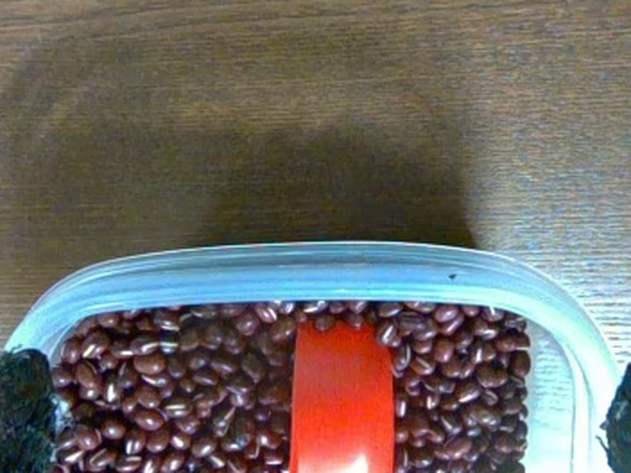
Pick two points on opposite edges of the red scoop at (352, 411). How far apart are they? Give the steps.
Real size ≈ 2.9 cm
Endpoints: (293, 409), (394, 413)
Apparent size = sqrt((394 - 293)^2 + (413 - 409)^2) = 101 px
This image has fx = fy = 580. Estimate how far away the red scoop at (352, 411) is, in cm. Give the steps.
Distance from the camera = focal length * real size / apparent size = 580 * 2.9 / 101 = 16.7 cm
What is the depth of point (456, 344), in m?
0.17
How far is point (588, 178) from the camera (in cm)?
20.4
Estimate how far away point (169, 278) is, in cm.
14.2
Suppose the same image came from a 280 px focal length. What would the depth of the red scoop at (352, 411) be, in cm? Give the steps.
Distance from the camera = focal length * real size / apparent size = 280 * 2.9 / 101 = 8.0 cm
